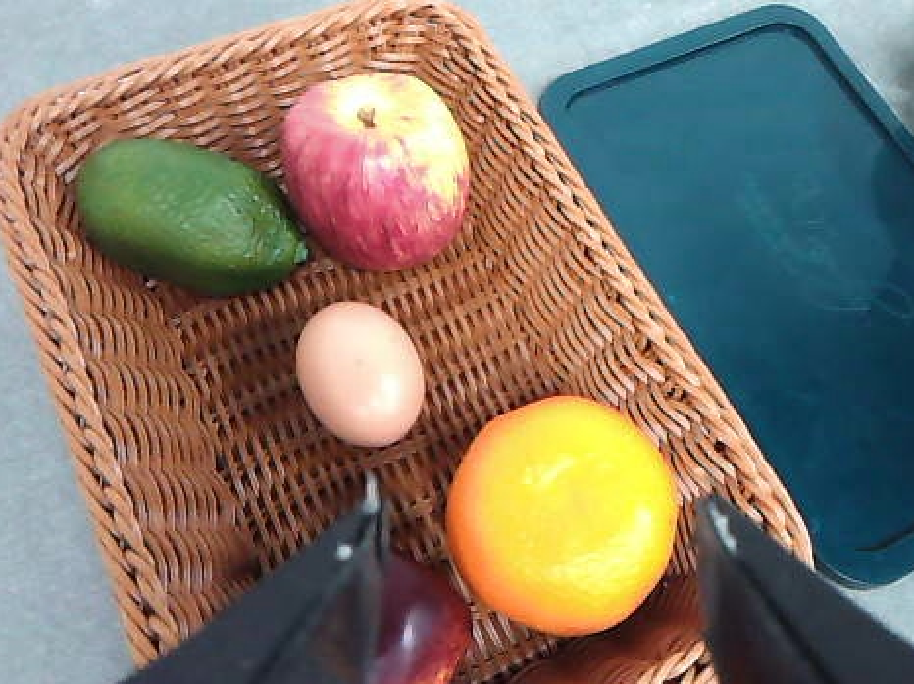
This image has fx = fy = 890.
**To drag the red-yellow apple at pixel (375, 159) across to the basket at pixel (208, 477), does it go up or down in the image?**
Down

**right or left: where does the red-yellow apple at pixel (375, 159) have to go to get to the green fruit at pixel (179, 212)?**
Left

**in the photo, does the green fruit at pixel (179, 212) have to go down or up to get to the basket at pixel (208, 477)?**
Down

**Pick the red-yellow apple at pixel (375, 159) as your reference: is the basket at pixel (208, 477) to the left or to the right in the frame?**
Left

**if the fingers only open to 44 mm, is the red-yellow apple at pixel (375, 159) too wide for them? Return a boolean.**
True

**Is the gripper opening of 70 mm wide enough to fit around the green fruit at pixel (179, 212)? Return a boolean.**
True

